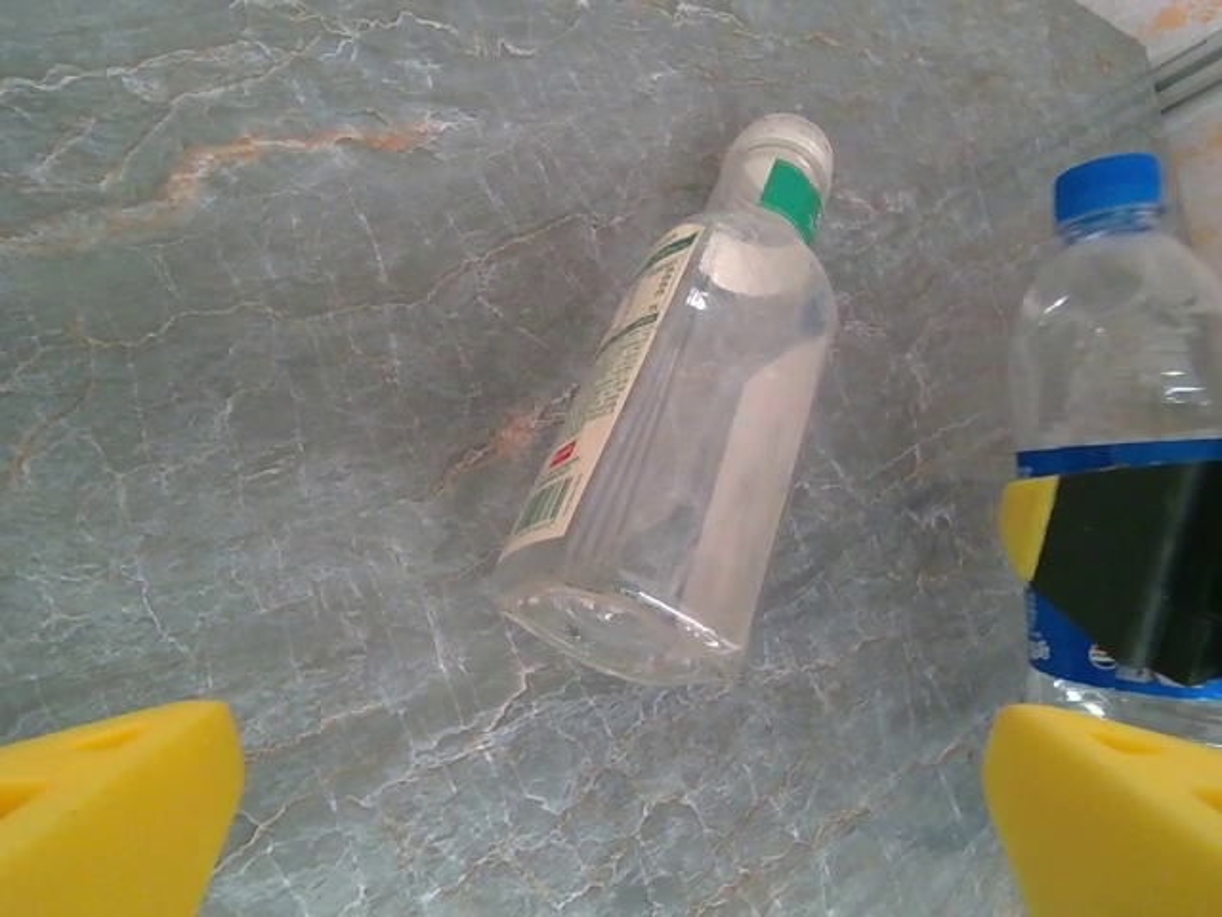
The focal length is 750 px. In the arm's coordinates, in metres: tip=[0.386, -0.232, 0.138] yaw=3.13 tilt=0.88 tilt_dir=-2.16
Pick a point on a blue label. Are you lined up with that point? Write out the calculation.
Blue label: pixel (1089, 461)
Spot straight below the gripper: (354, 696)
Gap right in the picture ≈ 0.185 m
Gap up in the picture ≈ 0.065 m
Picture right, in the arm's axes = (cos(yaw), sin(yaw)) = (cos(3.13), sin(3.13)) = (-1.000, 0.012)
Picture up, in the arm's axes = (-sin(yaw), cos(yaw)) = (-0.012, -1.000)
Move = gap right × picture right + gap up × picture up = 0.185 × (-1.000, 0.012) + 0.065 × (-0.012, -1.000) = (-0.186, -0.063) m
Goal = tip + move = (0.386, -0.232) + (-0.186, -0.063) = (0.200, -0.295) m
Length of the move = √((-0.186)² + (-0.063)²) = 0.196 m
Lined up (within 0.02 m)? 0.196 ≥ 0.02, so no
